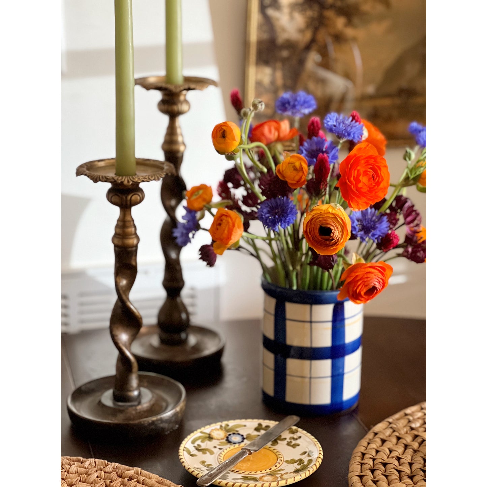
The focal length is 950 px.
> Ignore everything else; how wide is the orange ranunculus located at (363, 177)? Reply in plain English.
Just about 7.3 centimeters.
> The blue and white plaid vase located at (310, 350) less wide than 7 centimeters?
nope
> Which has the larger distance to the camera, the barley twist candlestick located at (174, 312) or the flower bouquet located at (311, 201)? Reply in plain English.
The barley twist candlestick lies farther out.
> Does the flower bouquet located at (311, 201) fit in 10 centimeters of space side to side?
nope
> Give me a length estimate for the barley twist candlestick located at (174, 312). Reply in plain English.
Probably 40.5 centimeters.
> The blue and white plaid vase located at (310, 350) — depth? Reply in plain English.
Depth: 115.0 centimeters.
